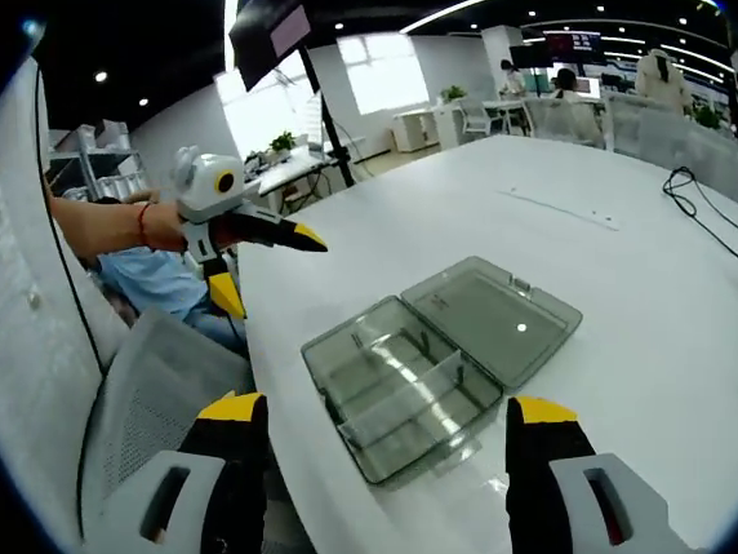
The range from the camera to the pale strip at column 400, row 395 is 190 millimetres.
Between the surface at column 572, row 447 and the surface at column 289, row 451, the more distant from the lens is the surface at column 289, row 451.
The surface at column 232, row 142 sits 3993 millimetres from the camera.
